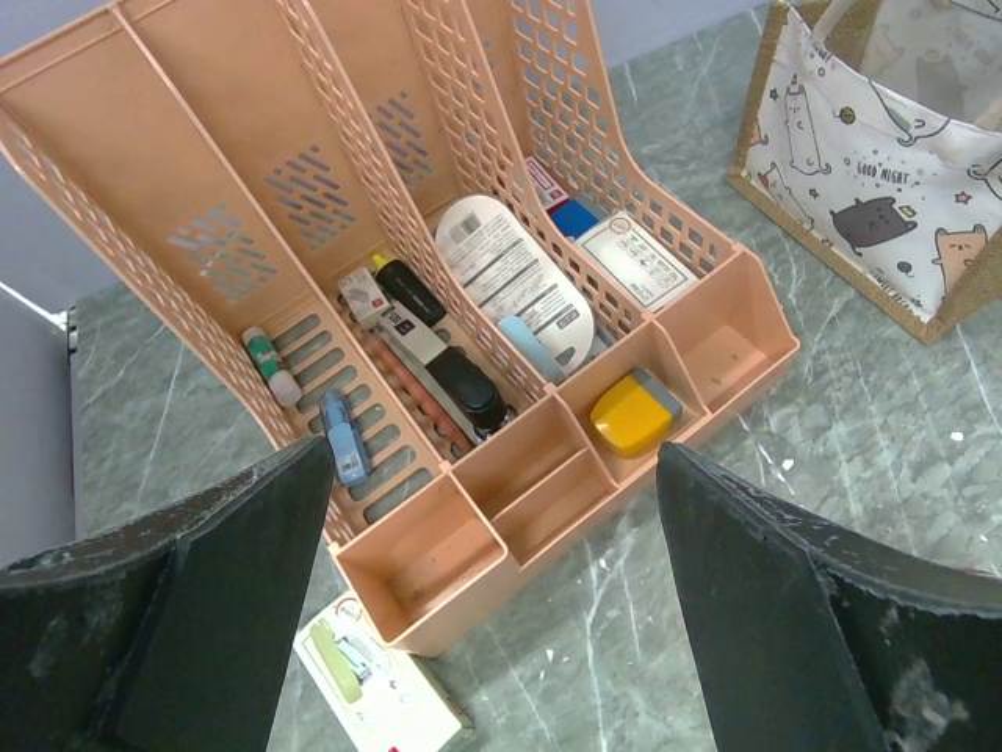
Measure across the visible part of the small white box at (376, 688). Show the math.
Physical size ~ 5.4 cm
Endpoints: (340, 720), (413, 658)
Apparent size = sqrt((413 - 340)**2 + (720 - 658)**2) = 96 px
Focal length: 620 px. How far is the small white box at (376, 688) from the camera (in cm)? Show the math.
Depth = focal length * physical size / apparent size = 620 * 5.4 / 96 = 34.9 cm
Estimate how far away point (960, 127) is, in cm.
33.8
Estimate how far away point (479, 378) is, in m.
0.422
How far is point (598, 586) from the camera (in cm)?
40.4
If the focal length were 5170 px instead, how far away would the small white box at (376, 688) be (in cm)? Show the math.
Depth = focal length * physical size / apparent size = 5170 * 5.4 / 96 = 290.8 cm
